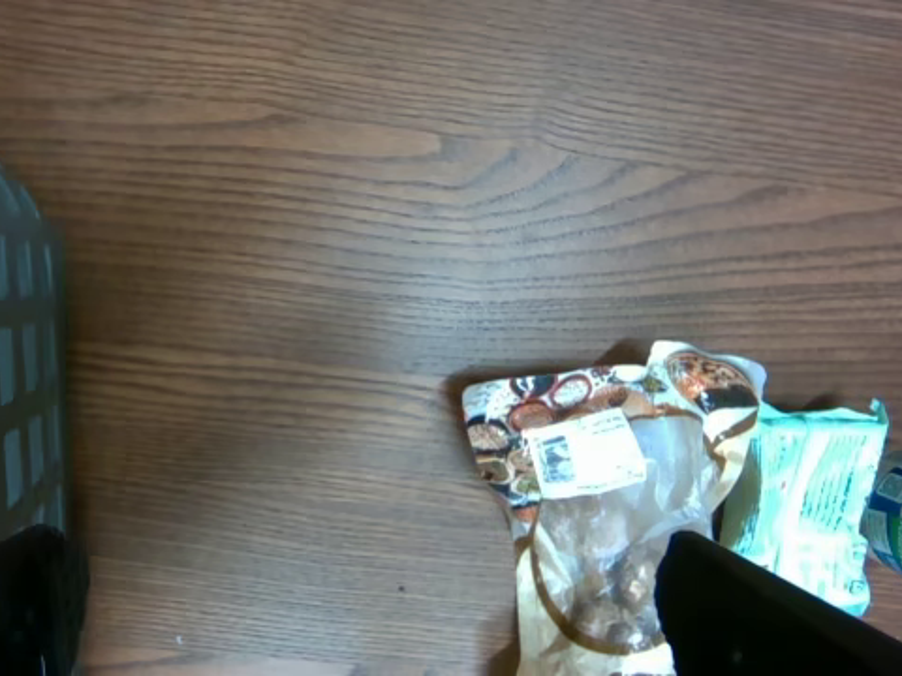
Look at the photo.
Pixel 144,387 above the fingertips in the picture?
yes
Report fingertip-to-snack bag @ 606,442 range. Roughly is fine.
approx 22 cm
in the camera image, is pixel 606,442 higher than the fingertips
yes
